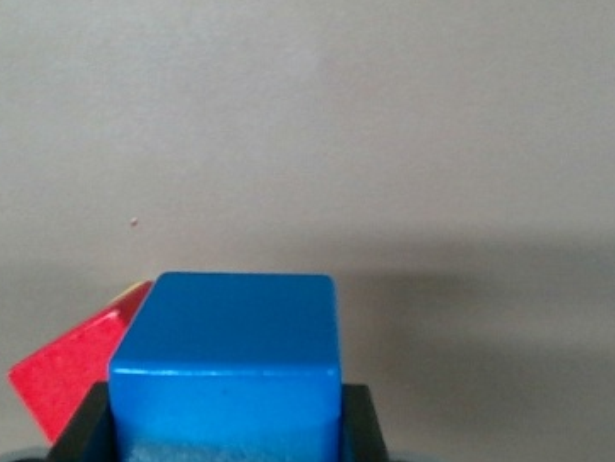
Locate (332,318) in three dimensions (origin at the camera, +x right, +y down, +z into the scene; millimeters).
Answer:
(6, 21, 161)

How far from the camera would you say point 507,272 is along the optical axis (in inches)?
12.60

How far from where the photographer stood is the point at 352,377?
0.331m

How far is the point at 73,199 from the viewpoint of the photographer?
327mm

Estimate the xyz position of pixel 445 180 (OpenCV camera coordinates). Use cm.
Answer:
(6.6, -2.4, 31.6)

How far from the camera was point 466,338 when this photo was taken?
32.6 cm

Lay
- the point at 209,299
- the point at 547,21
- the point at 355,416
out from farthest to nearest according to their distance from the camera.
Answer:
the point at 547,21 → the point at 209,299 → the point at 355,416

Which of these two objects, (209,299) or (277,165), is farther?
(277,165)

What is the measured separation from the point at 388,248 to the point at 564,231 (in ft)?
0.273

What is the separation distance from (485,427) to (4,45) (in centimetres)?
30.5

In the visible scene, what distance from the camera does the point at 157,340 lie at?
14.6 cm

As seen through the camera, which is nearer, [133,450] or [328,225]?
[133,450]

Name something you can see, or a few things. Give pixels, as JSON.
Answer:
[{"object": "red block", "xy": [77, 376]}]

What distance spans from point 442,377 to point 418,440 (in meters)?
0.034

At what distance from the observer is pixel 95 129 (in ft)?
1.054

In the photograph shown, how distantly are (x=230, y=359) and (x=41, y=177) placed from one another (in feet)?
0.743

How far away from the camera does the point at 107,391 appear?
5.87 inches

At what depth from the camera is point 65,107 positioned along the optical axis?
321 millimetres
